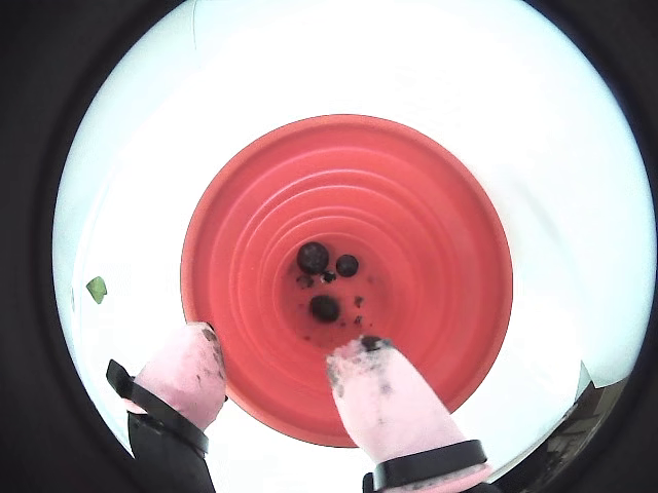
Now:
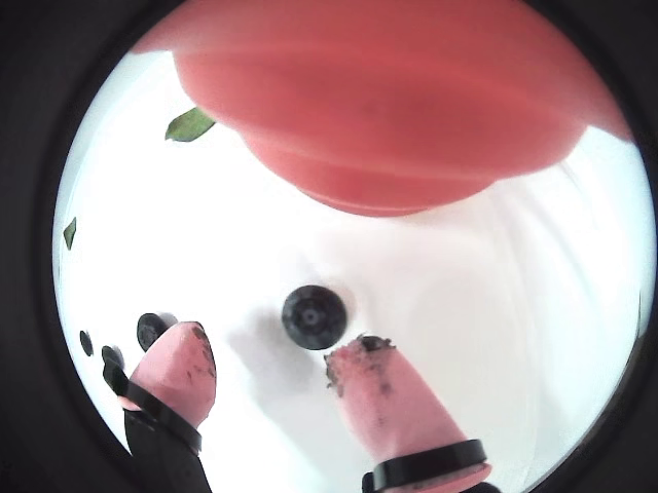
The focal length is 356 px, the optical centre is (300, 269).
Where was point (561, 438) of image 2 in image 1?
out of view
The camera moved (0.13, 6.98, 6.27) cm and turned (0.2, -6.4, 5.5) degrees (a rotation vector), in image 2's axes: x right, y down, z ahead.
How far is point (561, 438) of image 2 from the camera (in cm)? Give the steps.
Match in image 1: out of view, so can't triangulate
Estimated depth ≈ 12.0 cm
